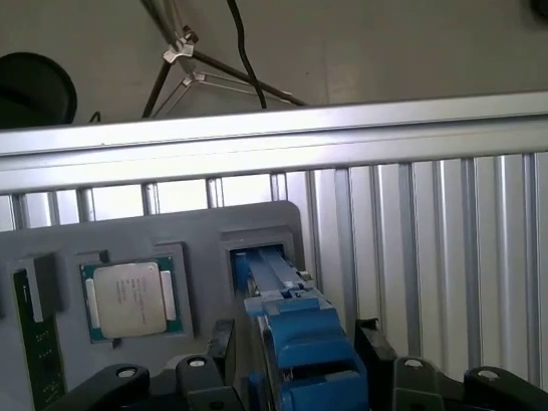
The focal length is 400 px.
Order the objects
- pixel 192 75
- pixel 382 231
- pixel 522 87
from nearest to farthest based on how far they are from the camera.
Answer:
1. pixel 382 231
2. pixel 192 75
3. pixel 522 87

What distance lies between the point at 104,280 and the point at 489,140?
0.260 metres

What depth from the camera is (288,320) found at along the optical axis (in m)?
0.125

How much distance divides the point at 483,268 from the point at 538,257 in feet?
0.130

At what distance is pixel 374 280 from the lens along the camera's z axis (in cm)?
26.0

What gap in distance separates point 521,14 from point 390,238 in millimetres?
1151

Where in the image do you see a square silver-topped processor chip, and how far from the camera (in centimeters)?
(130,297), 22.9 centimeters

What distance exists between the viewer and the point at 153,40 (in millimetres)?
1050

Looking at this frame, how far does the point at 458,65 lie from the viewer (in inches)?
42.67

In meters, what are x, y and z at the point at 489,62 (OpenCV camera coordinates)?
(0.581, -0.385, 1.088)

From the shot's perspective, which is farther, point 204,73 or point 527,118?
point 204,73

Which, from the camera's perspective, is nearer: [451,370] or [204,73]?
[451,370]

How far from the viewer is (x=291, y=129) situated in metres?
0.252

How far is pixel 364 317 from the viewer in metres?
0.259

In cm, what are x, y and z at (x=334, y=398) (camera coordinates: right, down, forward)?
(1.6, 5.2, 10.6)

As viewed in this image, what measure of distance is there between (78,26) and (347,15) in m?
0.715

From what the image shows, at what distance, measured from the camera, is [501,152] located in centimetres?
26.9

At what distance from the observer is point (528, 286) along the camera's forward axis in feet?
0.889
